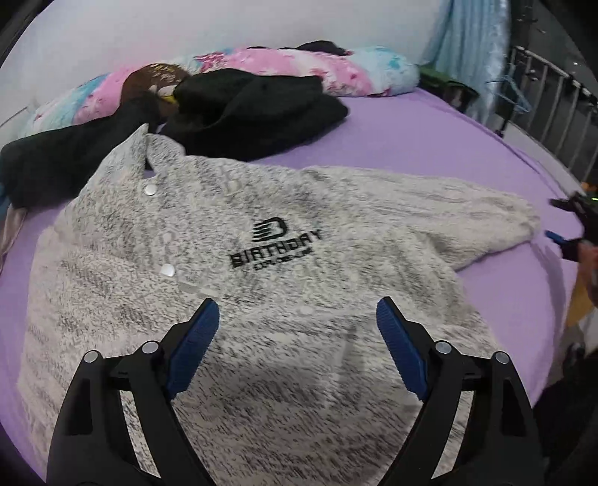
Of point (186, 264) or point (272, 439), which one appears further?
point (186, 264)

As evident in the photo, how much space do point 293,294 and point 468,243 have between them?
0.243 meters

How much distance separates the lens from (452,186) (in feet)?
1.204

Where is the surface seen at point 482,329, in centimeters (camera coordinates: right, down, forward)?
(22.1, 10.0, 19.4)

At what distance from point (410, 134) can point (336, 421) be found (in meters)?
0.690

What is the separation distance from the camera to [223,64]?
0.637 meters

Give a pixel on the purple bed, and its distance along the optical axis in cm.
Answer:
[430, 150], 50.3 cm

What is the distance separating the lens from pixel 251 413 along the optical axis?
0.425 feet

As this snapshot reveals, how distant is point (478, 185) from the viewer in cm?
38.7

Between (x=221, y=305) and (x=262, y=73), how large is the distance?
79.3 cm

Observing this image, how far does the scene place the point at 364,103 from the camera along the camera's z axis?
71.9 cm

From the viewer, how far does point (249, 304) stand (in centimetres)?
19.5

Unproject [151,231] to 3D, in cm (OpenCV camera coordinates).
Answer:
(-15.8, -1.6, 22.3)

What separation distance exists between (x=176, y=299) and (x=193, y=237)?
0.071 m

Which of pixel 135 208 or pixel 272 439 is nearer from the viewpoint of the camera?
pixel 272 439

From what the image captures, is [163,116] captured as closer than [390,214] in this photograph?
No

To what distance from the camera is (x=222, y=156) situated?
1.222 feet

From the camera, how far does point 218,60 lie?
654 millimetres

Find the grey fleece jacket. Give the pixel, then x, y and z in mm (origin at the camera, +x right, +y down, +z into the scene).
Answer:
(239, 284), at (-51, 37, 213)
